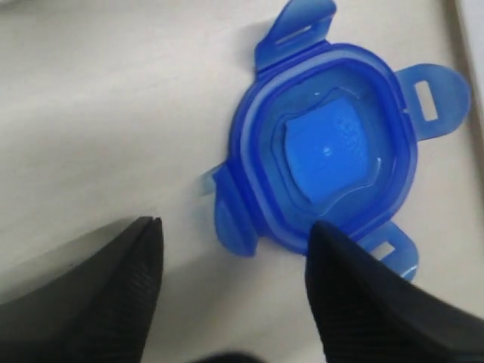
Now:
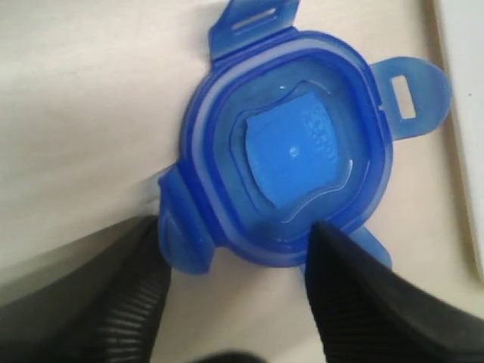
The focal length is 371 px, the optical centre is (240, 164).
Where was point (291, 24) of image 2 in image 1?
[324, 38]
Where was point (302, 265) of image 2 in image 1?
hidden
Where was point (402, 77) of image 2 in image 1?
[425, 82]
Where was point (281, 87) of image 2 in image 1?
[316, 93]
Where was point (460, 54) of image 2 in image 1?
[480, 60]
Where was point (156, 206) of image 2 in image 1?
[210, 199]
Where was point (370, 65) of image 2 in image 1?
[395, 72]
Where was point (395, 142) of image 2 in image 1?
[419, 142]
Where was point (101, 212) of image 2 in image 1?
[165, 204]
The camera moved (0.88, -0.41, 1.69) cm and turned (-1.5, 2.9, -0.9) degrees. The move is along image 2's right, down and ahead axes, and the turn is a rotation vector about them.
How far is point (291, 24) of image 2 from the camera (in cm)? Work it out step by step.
In image 1: (324, 38)
Lens distortion: small
Corrected for the turn = (324, 38) rotated by (1.5, -2.9, 0.9) degrees = (307, 30)
Disparity in x = 307 - 291 = 16 px
Pixels from centre = 307 - 240 = 67 px
Depth = (focal length · move right - pixels from centre · move ahead) / disparity = (371 · 0.88 - 67 · 1.69) / 16 = (326.48 - 113.23) / 16 = 213.25 / 16 = 13.3 cm
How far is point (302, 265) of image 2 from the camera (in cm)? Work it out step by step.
In image 1: hidden, so can't triangulate
Estimated depth ≈ 14.6 cm
